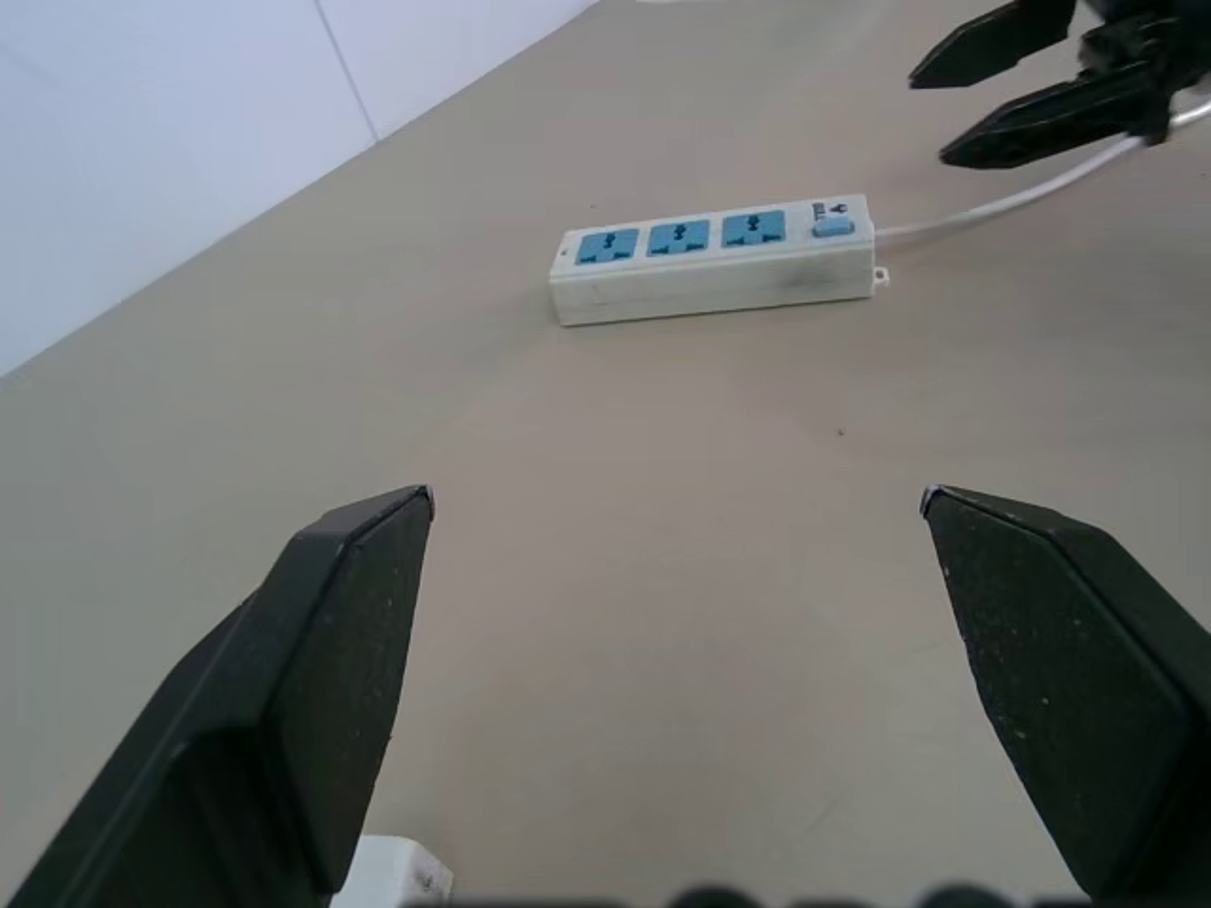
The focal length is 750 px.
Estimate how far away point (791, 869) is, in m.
0.213
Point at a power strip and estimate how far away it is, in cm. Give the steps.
Position in the image: (788, 254)
Endpoints: (551, 281), (873, 244)
Apparent size = √((873 - 551)² + (281 - 244)²) = 324 px
Real size ≈ 16.9 cm
Depth = focal length · real size / apparent size = 750 · 16.9 / 324 = 39.1 cm
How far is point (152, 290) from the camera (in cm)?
61.9
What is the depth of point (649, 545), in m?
0.310
